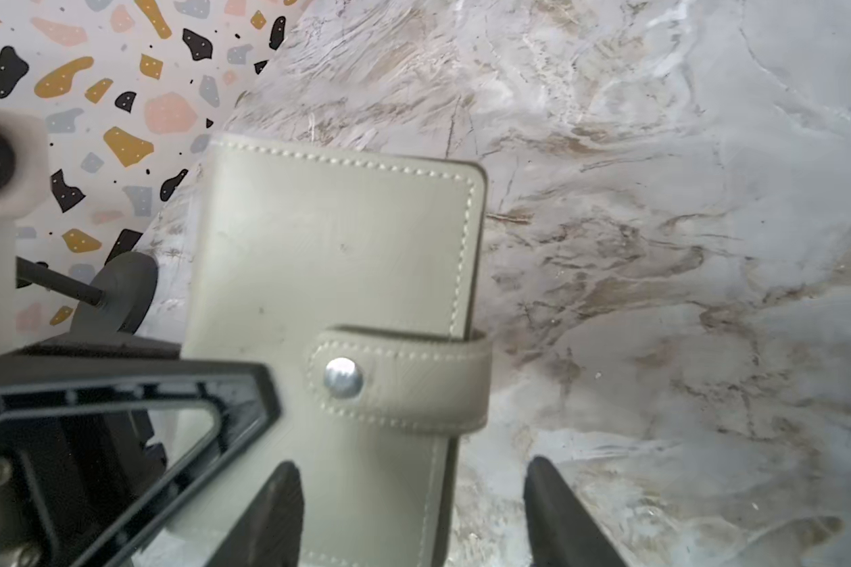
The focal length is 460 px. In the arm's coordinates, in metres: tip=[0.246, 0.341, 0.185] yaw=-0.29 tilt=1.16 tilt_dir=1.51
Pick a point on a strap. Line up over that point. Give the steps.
Strap: at (407, 384)
Spot straight below the gripper: (459, 500)
Offset right in the picture ≈ -0.004 m
Offset up in the picture ≈ 0.022 m
Picture right, in the arm's axes = (cos(yaw), sin(yaw)) = (cos(-0.29), sin(-0.29)) = (0.958, -0.286)
Picture up, in the arm's axes = (-sin(yaw), cos(yaw)) = (0.286, 0.958)
Move = offset right · picture right + offset up · picture up = -0.004 · (0.958, -0.286) + 0.022 · (0.286, 0.958) = (0.002, 0.022) m
Goal = tip + move = (0.246, 0.341) + (0.002, 0.022) = (0.248, 0.363) m
Distance to move = √(0.002² + 0.022²) = 0.022 m
Already lined up (within 0.02 m)? 0.022 ≥ 0.02, so no
